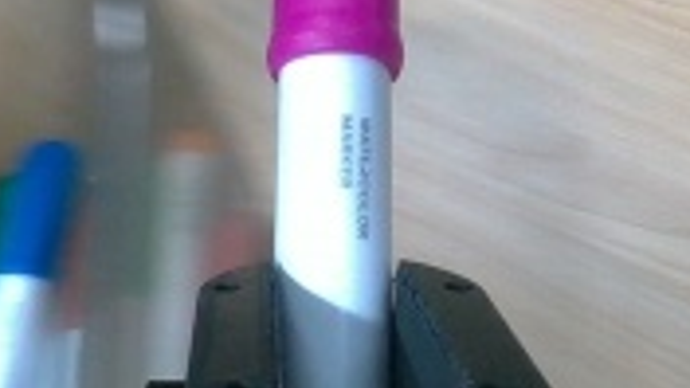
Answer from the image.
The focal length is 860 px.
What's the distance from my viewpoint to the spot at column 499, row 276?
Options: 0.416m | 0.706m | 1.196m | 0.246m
0.246m
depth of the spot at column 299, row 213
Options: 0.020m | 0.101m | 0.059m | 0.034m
0.101m
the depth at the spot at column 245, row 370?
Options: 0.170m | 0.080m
0.080m
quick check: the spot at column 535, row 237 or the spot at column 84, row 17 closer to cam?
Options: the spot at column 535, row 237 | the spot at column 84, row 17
the spot at column 535, row 237
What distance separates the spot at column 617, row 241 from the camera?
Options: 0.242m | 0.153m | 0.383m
0.242m
